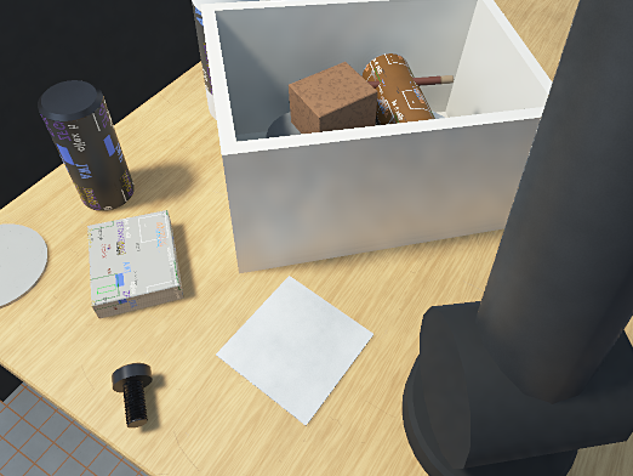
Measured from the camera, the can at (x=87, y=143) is 504 mm away.
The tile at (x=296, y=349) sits 503 mm from the camera.
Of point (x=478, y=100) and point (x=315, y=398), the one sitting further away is point (x=478, y=100).
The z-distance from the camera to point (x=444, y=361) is 379 mm.
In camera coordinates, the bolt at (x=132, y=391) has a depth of 459 mm.
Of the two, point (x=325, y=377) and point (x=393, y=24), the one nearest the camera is point (x=325, y=377).
